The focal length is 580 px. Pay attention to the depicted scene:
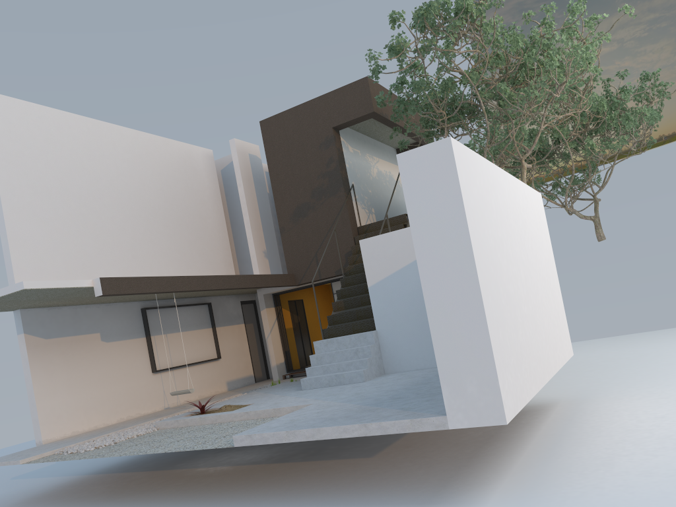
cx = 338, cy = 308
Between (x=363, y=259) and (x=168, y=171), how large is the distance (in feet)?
18.7

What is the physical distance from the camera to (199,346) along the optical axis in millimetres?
12654

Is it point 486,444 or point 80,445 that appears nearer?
point 486,444

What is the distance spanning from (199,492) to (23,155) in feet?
21.8

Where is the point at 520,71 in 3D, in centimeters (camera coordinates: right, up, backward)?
(290, 376, -926)

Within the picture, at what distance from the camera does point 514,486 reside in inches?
200

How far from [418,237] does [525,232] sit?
243 centimetres

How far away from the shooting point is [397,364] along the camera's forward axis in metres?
9.45

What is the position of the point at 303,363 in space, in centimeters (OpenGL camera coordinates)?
(-87, -138, -1463)

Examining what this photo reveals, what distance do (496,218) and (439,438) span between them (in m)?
3.19

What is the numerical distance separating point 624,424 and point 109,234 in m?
9.25

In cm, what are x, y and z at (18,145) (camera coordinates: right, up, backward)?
(-537, 274, -979)

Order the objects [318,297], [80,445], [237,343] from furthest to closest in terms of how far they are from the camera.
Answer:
[318,297] > [237,343] > [80,445]

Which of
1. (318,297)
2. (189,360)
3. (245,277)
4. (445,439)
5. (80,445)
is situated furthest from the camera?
(318,297)

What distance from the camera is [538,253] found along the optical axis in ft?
23.9

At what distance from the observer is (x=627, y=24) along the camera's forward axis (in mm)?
19253

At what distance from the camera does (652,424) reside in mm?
6247

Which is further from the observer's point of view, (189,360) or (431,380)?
(189,360)

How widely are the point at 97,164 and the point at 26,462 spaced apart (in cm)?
586

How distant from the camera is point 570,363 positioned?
40.2ft

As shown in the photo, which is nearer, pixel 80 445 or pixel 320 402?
pixel 320 402

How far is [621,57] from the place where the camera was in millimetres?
19491

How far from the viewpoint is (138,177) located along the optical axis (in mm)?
12013
